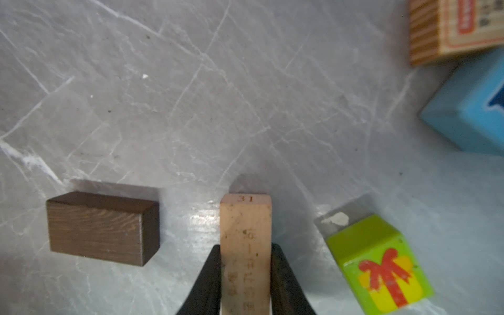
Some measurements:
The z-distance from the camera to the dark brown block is 9.6 centimetres.
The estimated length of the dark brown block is 6.2 centimetres.
